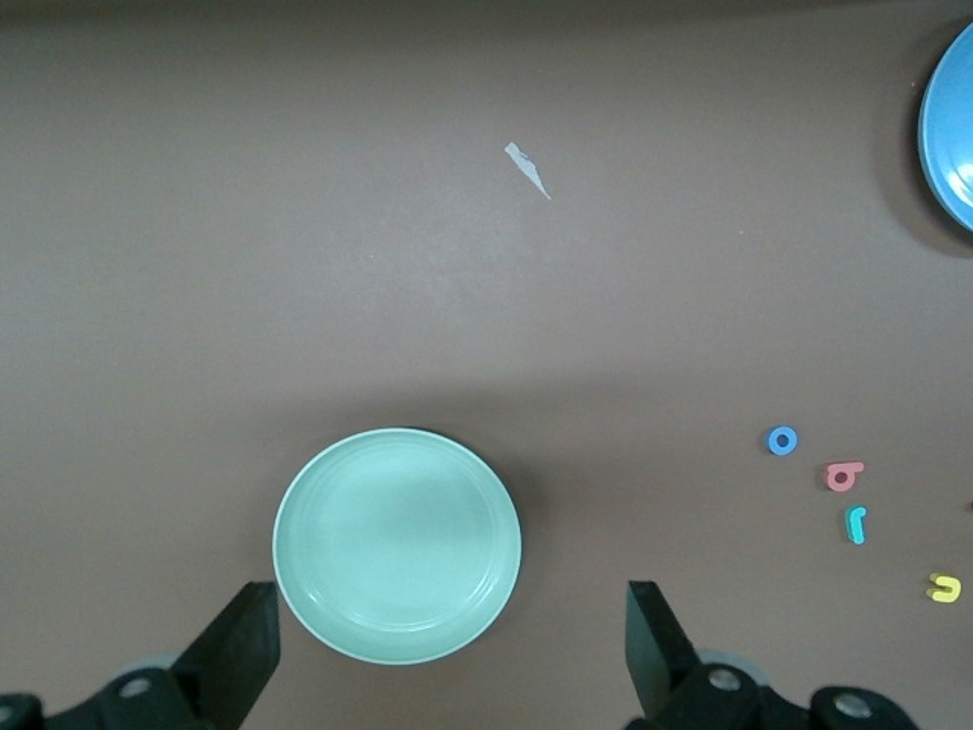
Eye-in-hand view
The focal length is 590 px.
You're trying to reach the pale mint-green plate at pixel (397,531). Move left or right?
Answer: left
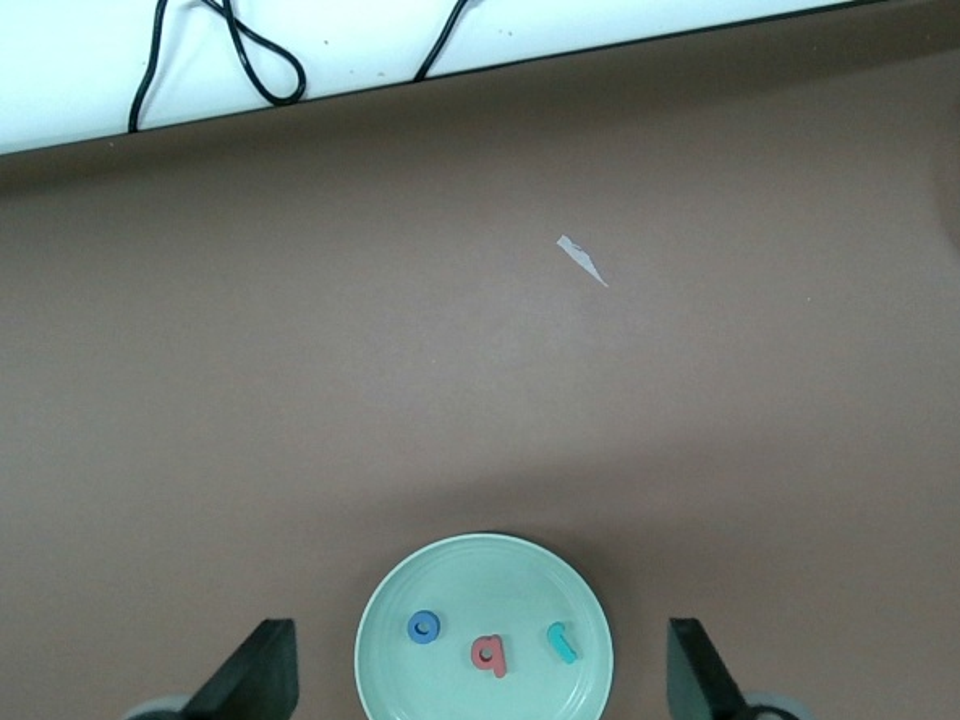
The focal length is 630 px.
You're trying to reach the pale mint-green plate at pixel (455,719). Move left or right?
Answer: left
